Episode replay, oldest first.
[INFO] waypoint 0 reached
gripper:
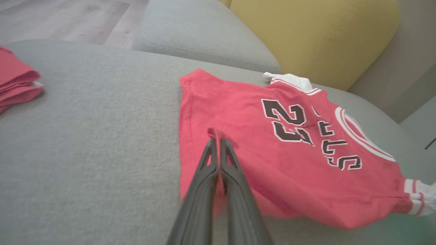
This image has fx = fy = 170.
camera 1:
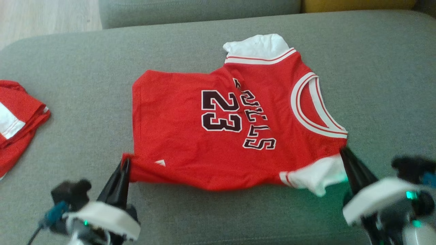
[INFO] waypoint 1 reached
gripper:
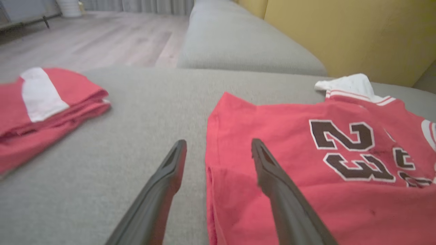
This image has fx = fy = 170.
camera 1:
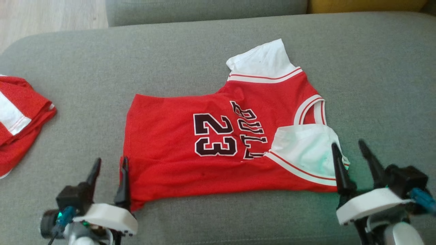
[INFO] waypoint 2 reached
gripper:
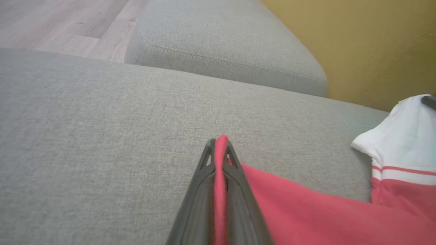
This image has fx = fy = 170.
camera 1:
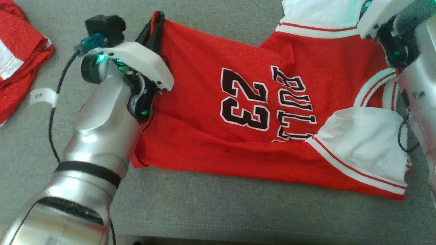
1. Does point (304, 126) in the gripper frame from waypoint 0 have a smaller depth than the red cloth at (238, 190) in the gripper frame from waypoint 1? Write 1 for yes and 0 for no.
0
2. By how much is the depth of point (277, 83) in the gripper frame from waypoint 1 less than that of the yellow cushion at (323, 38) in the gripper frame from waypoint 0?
217 millimeters.
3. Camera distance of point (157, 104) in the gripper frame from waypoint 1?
About 263 millimeters.
